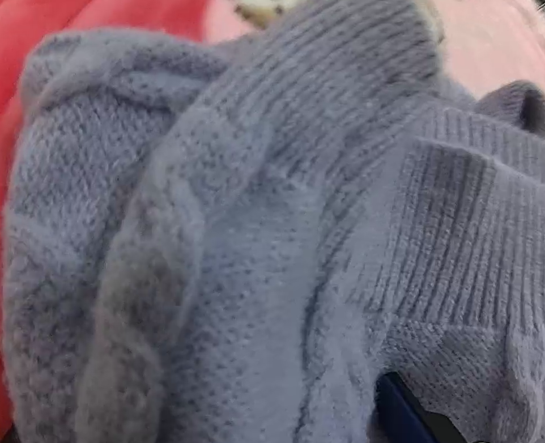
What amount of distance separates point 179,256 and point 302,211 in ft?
0.102

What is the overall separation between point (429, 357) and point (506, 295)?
3.4 cm

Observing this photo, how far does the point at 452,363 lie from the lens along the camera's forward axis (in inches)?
3.72

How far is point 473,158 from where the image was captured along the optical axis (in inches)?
3.85

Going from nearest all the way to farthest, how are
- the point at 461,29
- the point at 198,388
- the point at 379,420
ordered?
the point at 198,388 < the point at 379,420 < the point at 461,29

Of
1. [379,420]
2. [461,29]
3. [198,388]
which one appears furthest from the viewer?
[461,29]

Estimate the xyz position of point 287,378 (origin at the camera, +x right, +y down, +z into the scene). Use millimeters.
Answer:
(4, 35, 74)

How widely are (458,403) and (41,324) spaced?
0.125 m

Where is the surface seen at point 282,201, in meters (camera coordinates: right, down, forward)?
(0.002, -0.004, 0.078)

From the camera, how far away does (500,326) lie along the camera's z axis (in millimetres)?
92

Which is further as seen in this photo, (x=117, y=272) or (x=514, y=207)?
(x=514, y=207)

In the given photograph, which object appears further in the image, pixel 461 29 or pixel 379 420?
pixel 461 29

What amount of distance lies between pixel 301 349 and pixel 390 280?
3.5 centimetres

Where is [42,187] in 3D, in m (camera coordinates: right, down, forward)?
(-0.052, -0.010, 0.067)

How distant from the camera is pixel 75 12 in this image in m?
0.108

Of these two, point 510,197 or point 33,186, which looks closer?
point 33,186

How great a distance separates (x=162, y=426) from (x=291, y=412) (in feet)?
0.101

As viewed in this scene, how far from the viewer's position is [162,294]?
61mm

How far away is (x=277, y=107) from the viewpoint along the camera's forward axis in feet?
0.243

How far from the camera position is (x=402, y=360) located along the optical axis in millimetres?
97

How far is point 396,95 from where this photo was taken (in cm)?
8.0

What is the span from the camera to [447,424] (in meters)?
0.073

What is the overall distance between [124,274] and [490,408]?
4.83 inches
